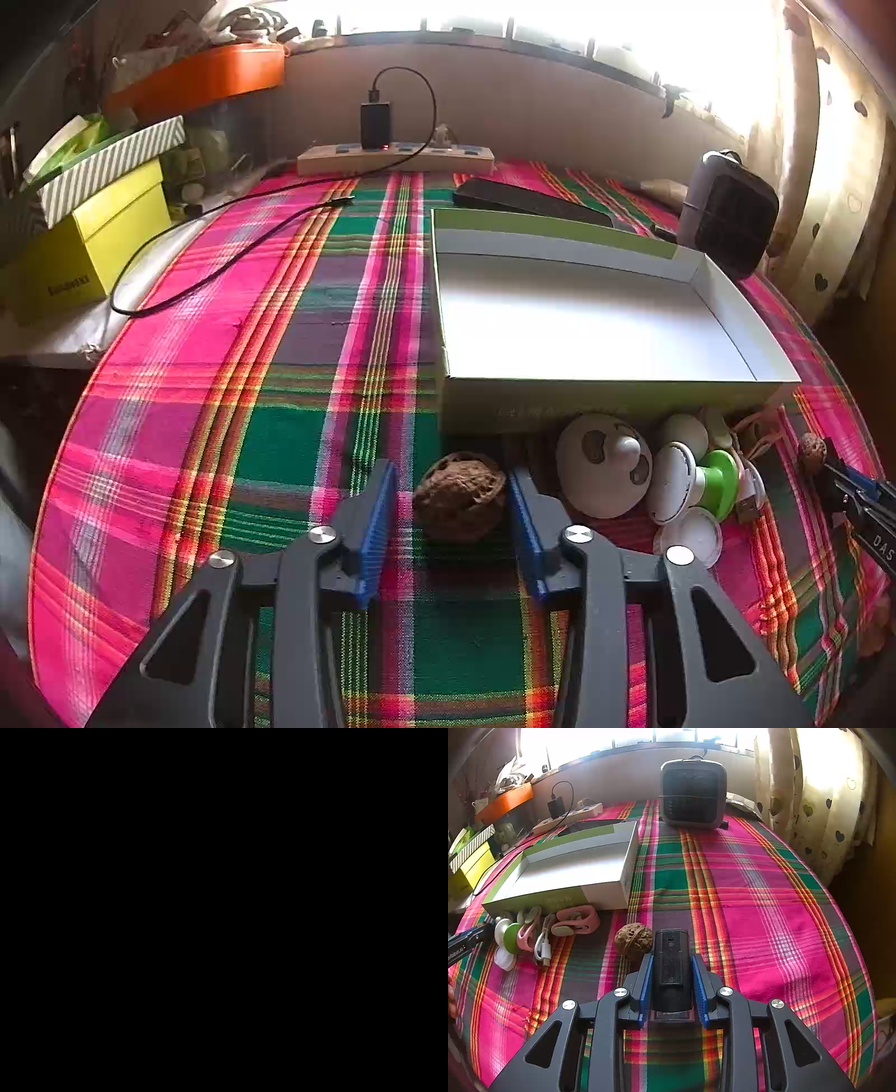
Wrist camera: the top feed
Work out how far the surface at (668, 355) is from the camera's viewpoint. 18.5 centimeters
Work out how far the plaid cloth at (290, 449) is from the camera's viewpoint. 13.1 centimeters
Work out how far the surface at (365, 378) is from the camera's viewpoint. 15.8 centimeters
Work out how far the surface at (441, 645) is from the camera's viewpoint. 8.9 centimeters
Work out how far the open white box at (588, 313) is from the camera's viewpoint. 20.1 centimeters
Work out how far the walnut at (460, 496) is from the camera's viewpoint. 10.2 centimeters
